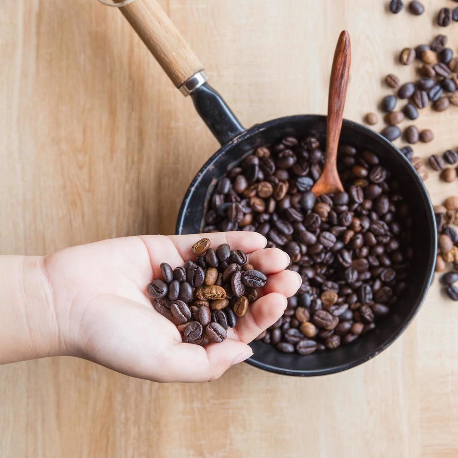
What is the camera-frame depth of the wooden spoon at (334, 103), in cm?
61.5
